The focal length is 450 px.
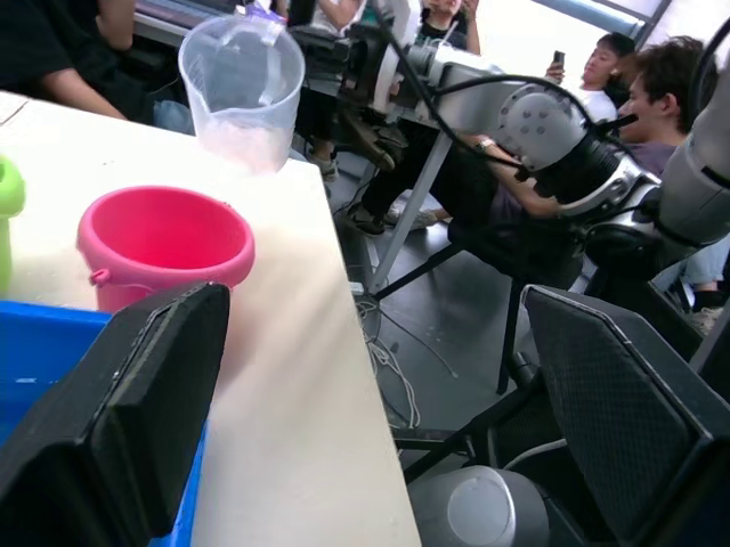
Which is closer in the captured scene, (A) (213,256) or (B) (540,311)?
(B) (540,311)

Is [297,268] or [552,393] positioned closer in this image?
[552,393]

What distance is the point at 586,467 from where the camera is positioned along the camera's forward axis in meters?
0.077

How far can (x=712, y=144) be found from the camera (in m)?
0.287

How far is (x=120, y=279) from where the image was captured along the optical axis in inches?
9.82

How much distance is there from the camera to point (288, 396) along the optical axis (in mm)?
321

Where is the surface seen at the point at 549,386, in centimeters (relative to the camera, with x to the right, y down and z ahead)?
(3.9, 2.3, 9.3)

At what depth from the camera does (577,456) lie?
8.0 cm

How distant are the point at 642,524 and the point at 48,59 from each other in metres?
1.154

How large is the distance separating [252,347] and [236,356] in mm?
16

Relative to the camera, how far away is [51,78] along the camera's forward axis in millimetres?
892

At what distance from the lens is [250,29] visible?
328 mm

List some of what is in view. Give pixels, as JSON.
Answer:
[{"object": "metal leg", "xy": [411, 205]}, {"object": "floor", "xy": [456, 343]}]

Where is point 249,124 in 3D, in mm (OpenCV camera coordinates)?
(-87, -116, 346)

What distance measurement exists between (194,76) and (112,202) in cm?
11.6

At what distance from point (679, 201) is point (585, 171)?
0.223 ft

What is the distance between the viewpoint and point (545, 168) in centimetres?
36.6

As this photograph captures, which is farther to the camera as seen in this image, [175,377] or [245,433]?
[245,433]
